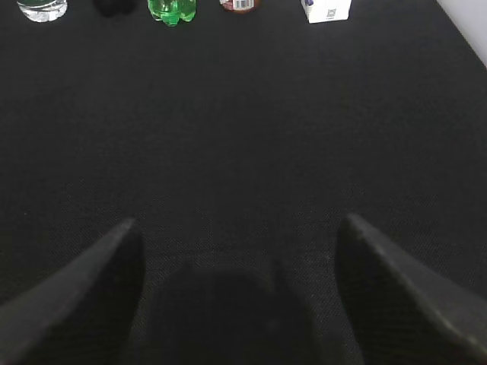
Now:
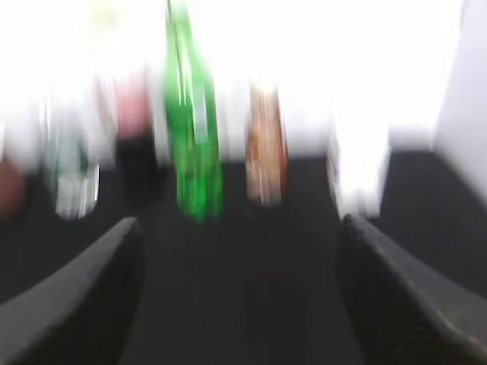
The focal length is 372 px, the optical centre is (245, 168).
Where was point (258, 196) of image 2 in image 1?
[230, 1]
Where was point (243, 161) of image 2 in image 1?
out of view
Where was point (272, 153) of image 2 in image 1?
out of view
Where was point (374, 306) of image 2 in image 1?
on the gripper
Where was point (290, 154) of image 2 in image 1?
out of view
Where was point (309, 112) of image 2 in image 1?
out of view
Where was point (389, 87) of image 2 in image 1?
out of view
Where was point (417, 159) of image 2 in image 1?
out of view
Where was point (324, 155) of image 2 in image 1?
out of view
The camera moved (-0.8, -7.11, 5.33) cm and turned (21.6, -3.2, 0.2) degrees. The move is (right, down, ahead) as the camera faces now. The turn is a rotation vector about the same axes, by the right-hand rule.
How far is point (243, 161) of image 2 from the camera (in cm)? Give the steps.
In image 1: out of view, so can't triangulate
Depth by eye ≈ 67.8 cm
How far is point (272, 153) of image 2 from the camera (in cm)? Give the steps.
In image 1: out of view, so can't triangulate
Depth by eye ≈ 65.4 cm
